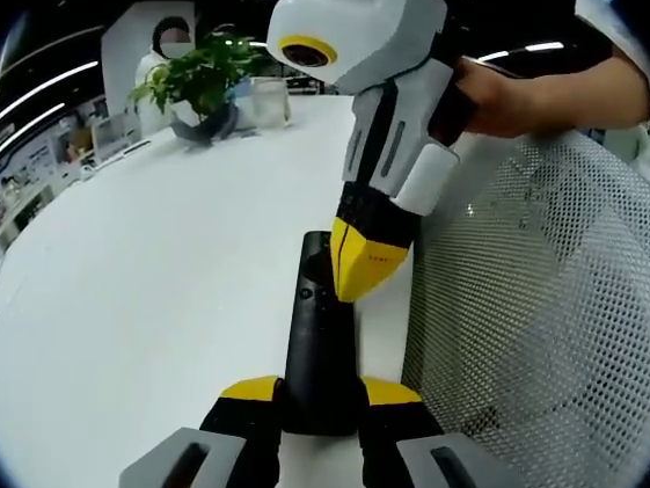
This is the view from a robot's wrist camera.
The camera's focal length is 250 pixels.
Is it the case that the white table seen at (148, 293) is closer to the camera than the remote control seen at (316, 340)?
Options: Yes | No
No
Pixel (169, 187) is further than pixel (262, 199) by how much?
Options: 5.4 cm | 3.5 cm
5.4 cm
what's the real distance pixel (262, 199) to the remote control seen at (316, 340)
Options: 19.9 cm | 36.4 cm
19.9 cm
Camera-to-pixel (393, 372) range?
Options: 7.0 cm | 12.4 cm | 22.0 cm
12.4 cm
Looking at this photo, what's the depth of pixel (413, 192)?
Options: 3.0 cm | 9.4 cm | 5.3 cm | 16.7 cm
9.4 cm
